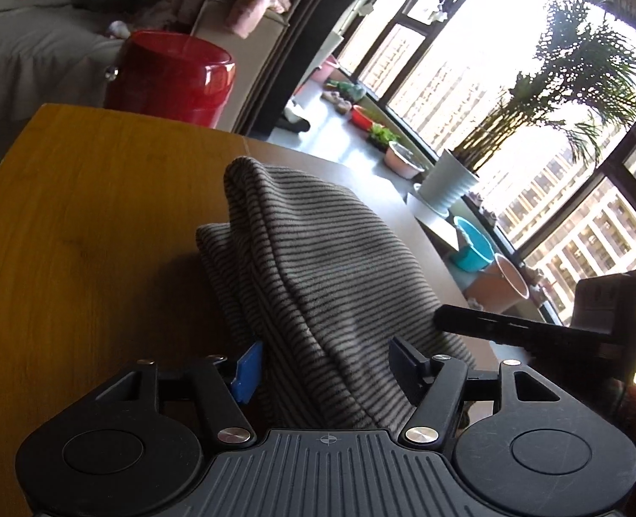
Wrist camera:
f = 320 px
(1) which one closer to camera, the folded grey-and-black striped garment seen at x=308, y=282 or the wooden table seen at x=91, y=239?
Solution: Looks like the folded grey-and-black striped garment.
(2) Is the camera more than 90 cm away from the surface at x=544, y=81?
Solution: Yep
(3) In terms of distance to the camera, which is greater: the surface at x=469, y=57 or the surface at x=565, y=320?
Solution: The surface at x=469, y=57 lies farther out.
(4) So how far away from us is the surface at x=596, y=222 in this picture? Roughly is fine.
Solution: Maybe 137 cm.
